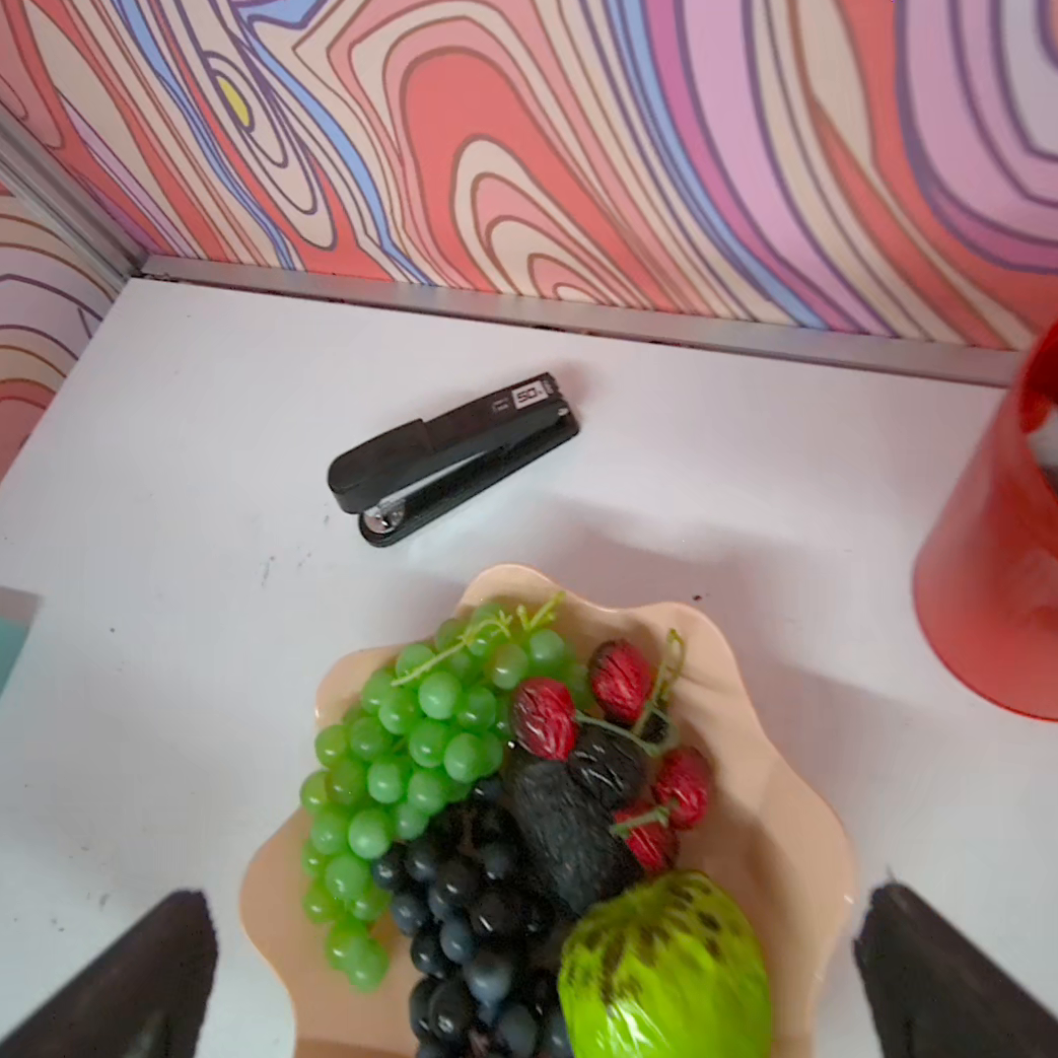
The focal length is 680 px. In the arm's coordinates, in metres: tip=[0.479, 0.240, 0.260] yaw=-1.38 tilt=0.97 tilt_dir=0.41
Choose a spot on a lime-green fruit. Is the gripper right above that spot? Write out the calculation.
Lime-green fruit: pixel (660, 984)
Going straight down, the gripper lands at: (675, 912)
Error right in the image ≈ -0.006 m
Error up in the image ≈ -0.018 m
Image right, in the arm's axes = (cos(yaw), sin(yaw)) = (cos(-1.38), sin(-1.38)) = (0.190, -0.982)
Image up, in the arm's axes = (-sin(yaw), cos(yaw)) = (0.982, 0.190)
Move = error right · image right + error up · image up = -0.006 · (0.190, -0.982) + (-0.018) · (0.982, 0.190) = (-0.019, 0.002) m
Target = tip + move = (0.479, 0.240) + (-0.019, 0.002) = (0.460, 0.242) m
Distance to move = √((-0.019)² + 0.002²) = 0.019 m
Lined up (within 0.02 m)? 0.019 < 0.02, so yes
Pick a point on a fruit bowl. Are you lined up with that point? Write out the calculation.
Fruit bowl: pixel (769, 845)
Going straight down, the gripper lands at: (675, 912)
Error right in the image ≈ 0.034 m
Error up in the image ≈ 0.022 m
Image right, in the arm's axes = (cos(yaw), sin(yaw)) = (cos(-1.38), sin(-1.38)) = (0.190, -0.982)
Image up, in the arm's axes = (-sin(yaw), cos(yaw)) = (0.982, 0.190)
Move = error right · image right + error up · image up = 0.034 · (0.190, -0.982) + 0.022 · (0.982, 0.190) = (0.028, -0.029) m
Target = tip + move = (0.479, 0.240) + (0.028, -0.029) = (0.507, 0.211) m
Distance to move = √(0.028² + (-0.029)²) = 0.040 m
Lined up (within 0.02 m)? 0.040 ≥ 0.02, so no
